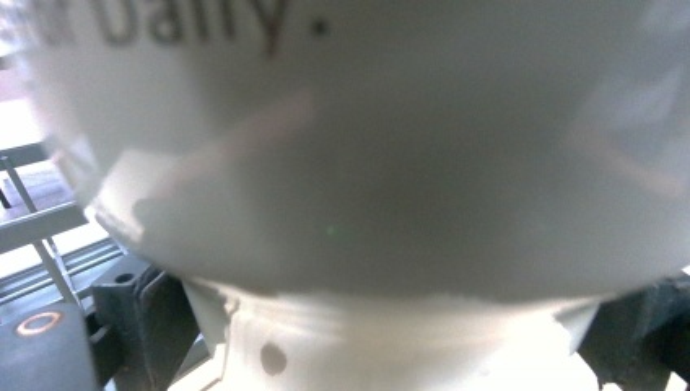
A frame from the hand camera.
> Tell me the distance from the camera to the point at (x=637, y=349). Measure in cm. Reply in plain English.
6.7 cm or so.
> Distance from camera to the point at (x=0, y=241): does it exceed 20 cm?
No.
> What distance separates the point at (x=144, y=326) from the camera? Measure in cm. Reply in plain English.
About 6.8 cm from the camera.
> Now find how far the point at (x=163, y=342) is from the point at (x=640, y=339). Measure in cm. Reply in plain English.
Straight line: 9.5 cm.
> Taking depth into account, what's the distance between the point at (x=637, y=349) and the point at (x=0, y=241)? Measure in cm. Reply in plain English.
16.8 cm or so.
> Camera distance of the point at (x=43, y=325)? Measure in cm. Reply in plain English.
Looks like 6.3 cm.
> How far into the scene is the point at (x=163, y=342), counting from the camera? Measure in cm. Reply in plain English.
The camera is 7.4 cm from the point at (x=163, y=342).
